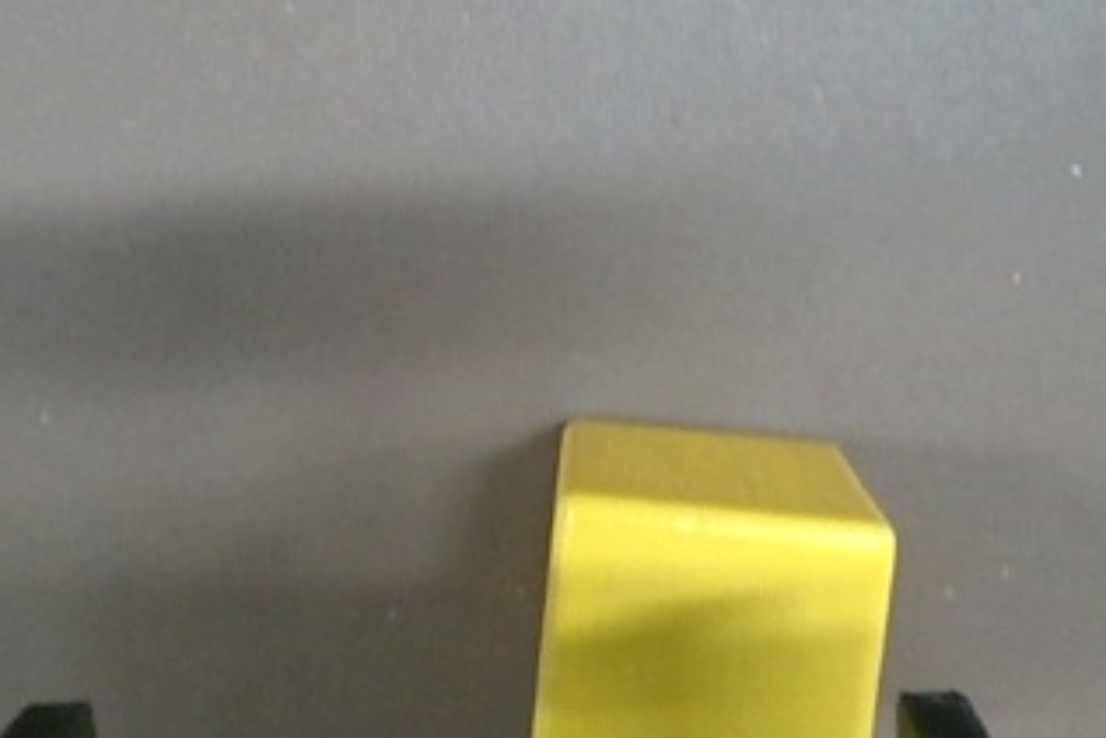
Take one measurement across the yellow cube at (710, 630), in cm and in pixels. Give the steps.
True size ≈ 4.7 cm
Opposite edges: (547, 614), (878, 648)
Apparent size = √((878 - 547)² + (648 - 614)²) = 333 px
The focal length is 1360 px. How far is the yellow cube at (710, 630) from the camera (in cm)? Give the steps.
Depth = focal length · true size / apparent size = 1360 · 4.7 / 333 = 19.2 cm
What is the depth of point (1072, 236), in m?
0.233
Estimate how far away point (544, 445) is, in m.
0.237
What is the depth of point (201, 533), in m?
0.239
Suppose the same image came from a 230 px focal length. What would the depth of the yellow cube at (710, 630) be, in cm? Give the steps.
Depth = focal length · true size / apparent size = 230 · 4.7 / 333 = 3.2 cm
